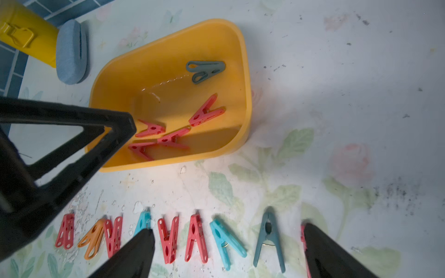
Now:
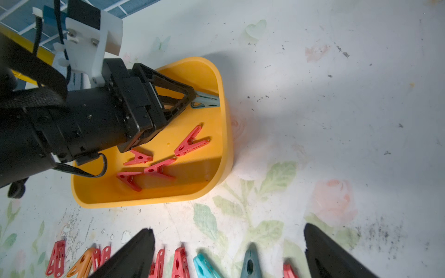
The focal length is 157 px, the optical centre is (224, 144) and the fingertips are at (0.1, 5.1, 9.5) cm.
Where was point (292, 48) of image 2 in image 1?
[310, 18]
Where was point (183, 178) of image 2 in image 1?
[198, 147]
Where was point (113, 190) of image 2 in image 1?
[124, 159]
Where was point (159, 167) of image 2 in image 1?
[173, 137]
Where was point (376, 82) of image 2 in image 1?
[395, 48]
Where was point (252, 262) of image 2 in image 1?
[271, 224]
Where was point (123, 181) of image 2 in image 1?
[135, 152]
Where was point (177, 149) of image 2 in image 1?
[192, 118]
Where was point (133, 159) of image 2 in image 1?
[146, 130]
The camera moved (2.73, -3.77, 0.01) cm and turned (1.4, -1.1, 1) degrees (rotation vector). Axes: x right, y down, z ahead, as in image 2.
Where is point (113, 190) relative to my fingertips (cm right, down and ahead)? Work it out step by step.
Match in image 1: (124, 159)
Lens distortion: small, but non-square pixels can throw off triangulation
Depth ≈ 26.3 cm
Right of the camera ≈ -18.7 cm
Down from the camera ≈ 7.2 cm
Offset = (right, down, depth) − fingertips = (-18.7, 7.2, 26.3) − (0.1, 5.1, 9.5) = (-18.8, 2.1, 16.8) cm
Between the fingers? no
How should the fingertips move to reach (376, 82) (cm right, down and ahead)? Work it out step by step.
Match in image 1: (395, 48)
Lens distortion: small, but non-square pixels can throw off triangulation
Depth ≈ 19.0 cm
Right of the camera ≈ 18.4 cm
Down from the camera ≈ -7.1 cm
Offset = (right, down, depth) − fingertips = (18.4, -7.1, 19.0) − (0.1, 5.1, 9.5) = (18.3, -12.2, 9.5) cm
Between the fingers? no
